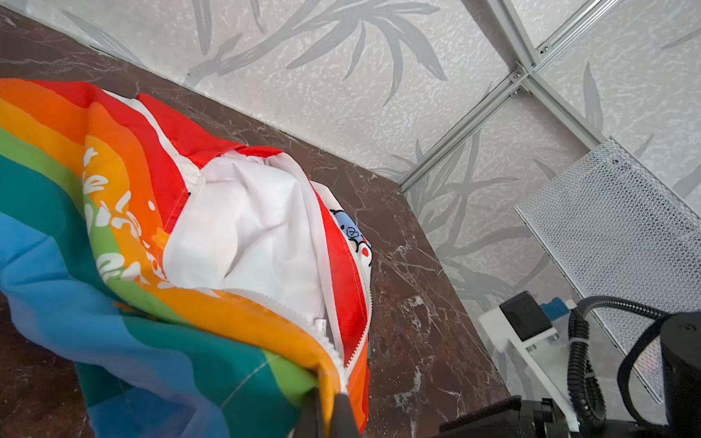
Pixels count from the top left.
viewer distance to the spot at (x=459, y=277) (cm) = 80.3
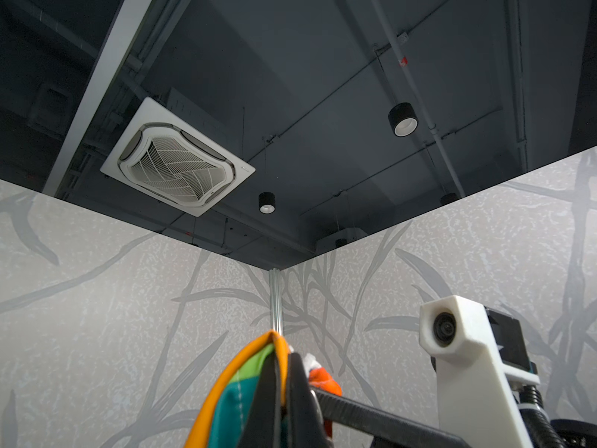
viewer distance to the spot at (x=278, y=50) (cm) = 223.2
